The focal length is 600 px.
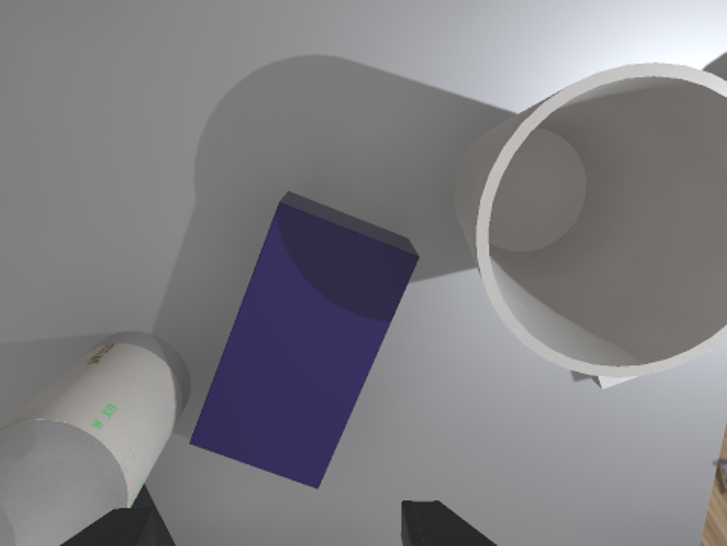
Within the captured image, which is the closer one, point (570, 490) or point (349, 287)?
point (349, 287)

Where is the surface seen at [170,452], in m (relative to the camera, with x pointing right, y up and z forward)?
(-0.086, -0.080, 0.264)

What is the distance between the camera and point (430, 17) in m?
0.226

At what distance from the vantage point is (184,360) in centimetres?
25.5

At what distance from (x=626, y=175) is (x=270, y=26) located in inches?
5.47

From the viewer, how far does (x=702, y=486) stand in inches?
10.92

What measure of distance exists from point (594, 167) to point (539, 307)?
0.072 metres

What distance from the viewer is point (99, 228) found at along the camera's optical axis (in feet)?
0.787

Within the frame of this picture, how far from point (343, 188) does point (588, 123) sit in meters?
0.092

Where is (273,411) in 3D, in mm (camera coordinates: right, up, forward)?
(-33, -51, 221)

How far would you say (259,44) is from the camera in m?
0.226

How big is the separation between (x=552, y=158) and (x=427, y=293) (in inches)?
2.82

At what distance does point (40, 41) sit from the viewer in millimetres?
223

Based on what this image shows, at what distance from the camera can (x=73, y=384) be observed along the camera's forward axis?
198 millimetres

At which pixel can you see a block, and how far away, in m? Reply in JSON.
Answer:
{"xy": [303, 340], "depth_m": 0.215}

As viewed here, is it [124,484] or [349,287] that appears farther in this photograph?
[349,287]

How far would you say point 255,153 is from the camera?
235 millimetres

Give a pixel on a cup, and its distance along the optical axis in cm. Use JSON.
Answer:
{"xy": [629, 217], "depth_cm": 21.2}
